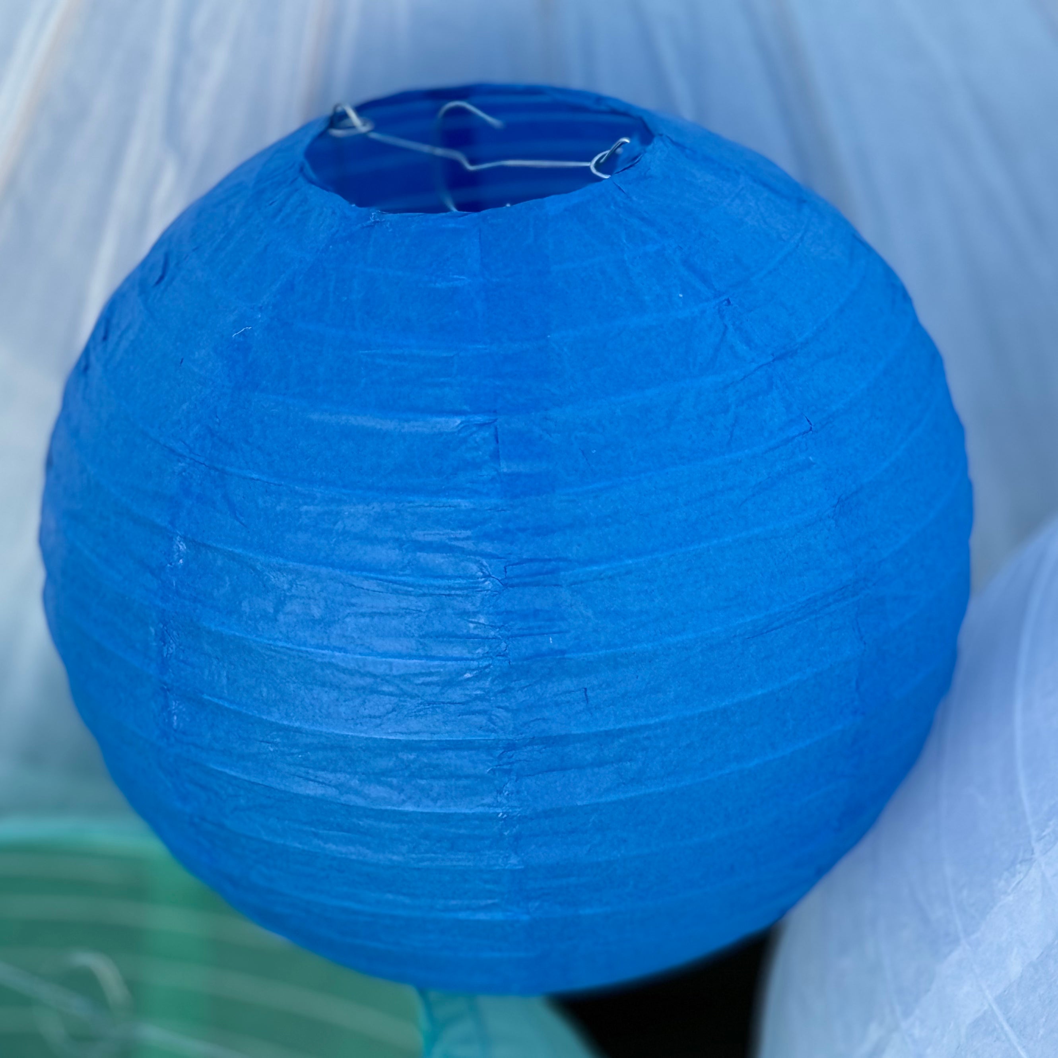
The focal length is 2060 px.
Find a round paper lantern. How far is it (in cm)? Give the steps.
Pixel: (505, 536)
Edges: (48, 524), (962, 556)
Span in pixels = sqrt((962 - 48)**2 + (556 - 524)**2) = 915 px
Real span ~ 28.3 cm
Distance = focal length * real span / span in pixels = 2060 * 28.3 / 915 = 63.7 cm
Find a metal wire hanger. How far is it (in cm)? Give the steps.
Pixel: (367, 129)
Edges: (329, 127), (610, 173)
Span in pixels = sqrt((610 - 329)**2 + (173 - 127)**2) = 285 px
Real span ~ 10.2 cm
Distance = focal length * real span / span in pixels = 2060 * 10.2 / 285 = 73.7 cm
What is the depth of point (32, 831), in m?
0.90
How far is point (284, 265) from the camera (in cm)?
64.7
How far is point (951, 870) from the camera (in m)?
0.72
